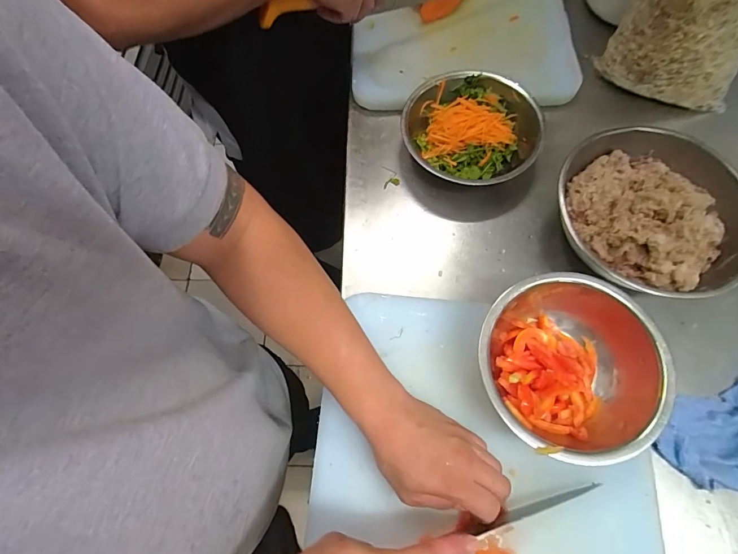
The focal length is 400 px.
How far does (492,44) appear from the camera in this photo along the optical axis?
0.626m

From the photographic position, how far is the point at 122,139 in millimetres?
226

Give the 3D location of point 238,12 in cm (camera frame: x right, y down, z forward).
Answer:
(-14.4, -29.1, 43.8)

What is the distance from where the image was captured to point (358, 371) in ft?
1.203

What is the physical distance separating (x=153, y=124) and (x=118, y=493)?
21.6cm

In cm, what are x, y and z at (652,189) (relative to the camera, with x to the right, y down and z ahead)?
(32.2, -9.9, 45.1)

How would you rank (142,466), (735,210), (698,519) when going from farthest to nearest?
1. (735,210)
2. (698,519)
3. (142,466)

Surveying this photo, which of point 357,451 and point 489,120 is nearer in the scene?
point 357,451

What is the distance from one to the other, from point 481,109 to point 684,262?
0.987 ft

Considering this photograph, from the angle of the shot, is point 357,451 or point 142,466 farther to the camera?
point 357,451

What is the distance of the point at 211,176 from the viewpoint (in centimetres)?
28.0

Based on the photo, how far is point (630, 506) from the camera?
0.388 m

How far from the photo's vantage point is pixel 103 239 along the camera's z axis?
0.211 meters

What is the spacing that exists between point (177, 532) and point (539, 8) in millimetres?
808

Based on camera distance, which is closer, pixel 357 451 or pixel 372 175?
pixel 357 451

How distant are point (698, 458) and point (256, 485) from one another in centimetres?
45.1

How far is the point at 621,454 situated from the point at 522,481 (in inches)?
3.97

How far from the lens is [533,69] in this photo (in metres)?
0.604

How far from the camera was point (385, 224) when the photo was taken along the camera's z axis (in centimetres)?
54.0

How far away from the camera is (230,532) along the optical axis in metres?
0.338

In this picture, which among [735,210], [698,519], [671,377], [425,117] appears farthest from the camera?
[425,117]

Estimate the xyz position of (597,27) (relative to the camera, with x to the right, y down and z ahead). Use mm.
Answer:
(386, -420, 671)

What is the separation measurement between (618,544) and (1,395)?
48.9 cm
